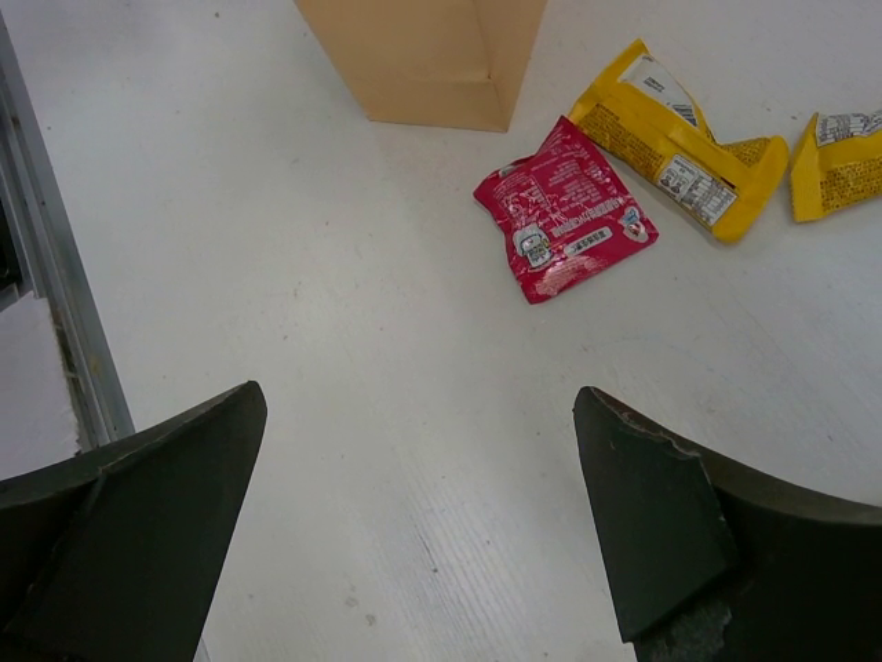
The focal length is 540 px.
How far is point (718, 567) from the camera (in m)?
0.075
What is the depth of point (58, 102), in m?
0.526
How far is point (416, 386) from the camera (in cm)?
34.4
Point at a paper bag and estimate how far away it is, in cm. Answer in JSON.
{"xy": [427, 55], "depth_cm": 32.9}
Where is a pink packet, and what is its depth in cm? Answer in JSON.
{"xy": [565, 207], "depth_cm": 33.8}
